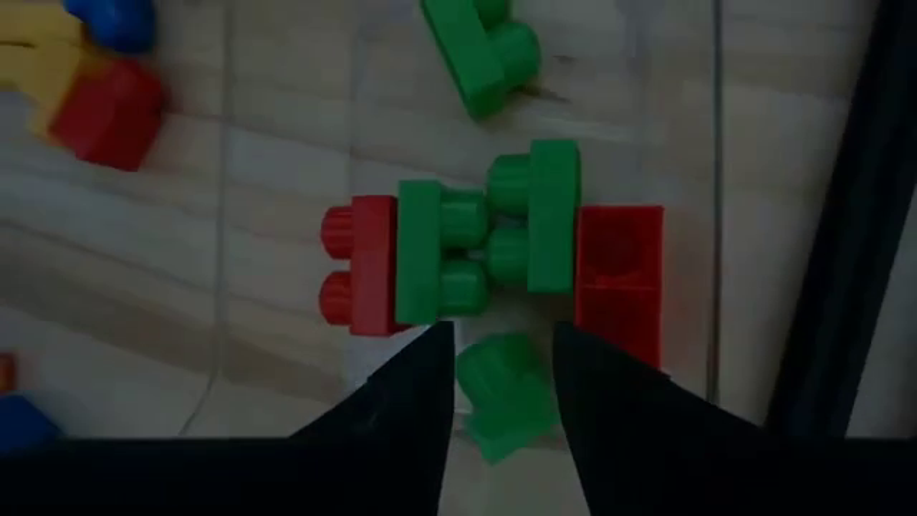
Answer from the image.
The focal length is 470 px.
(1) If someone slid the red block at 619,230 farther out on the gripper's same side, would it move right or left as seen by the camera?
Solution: right
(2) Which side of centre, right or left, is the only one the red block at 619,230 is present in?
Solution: right
